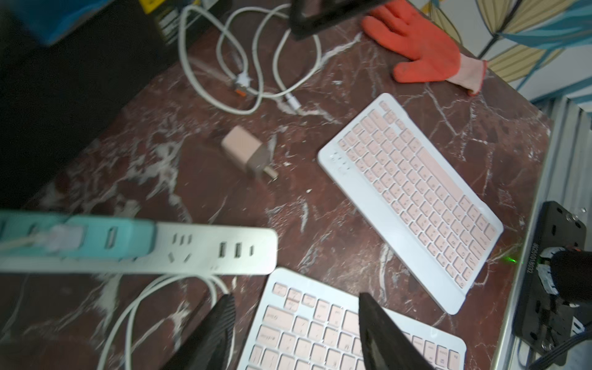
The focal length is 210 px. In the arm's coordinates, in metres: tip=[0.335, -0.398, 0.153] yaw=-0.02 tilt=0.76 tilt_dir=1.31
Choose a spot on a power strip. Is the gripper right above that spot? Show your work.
Power strip: at (206, 249)
Spot straight below the gripper: (270, 271)
Gap right in the picture ≈ -0.059 m
Gap up in the picture ≈ 0.019 m
Picture right, in the arm's axes = (cos(yaw), sin(yaw)) = (cos(-0.02), sin(-0.02)) = (1.000, -0.020)
Picture up, in the arm's axes = (-sin(yaw), cos(yaw)) = (0.020, 1.000)
Move = gap right × picture right + gap up × picture up = -0.059 × (1.000, -0.020) + 0.019 × (0.020, 1.000) = (-0.059, 0.020) m
Goal = tip + move = (0.335, -0.398) + (-0.059, 0.020) = (0.276, -0.378) m
Length of the move = √((-0.059)² + 0.020²) = 0.062 m
Lined up (within 0.02 m)? 0.062 ≥ 0.02, so no
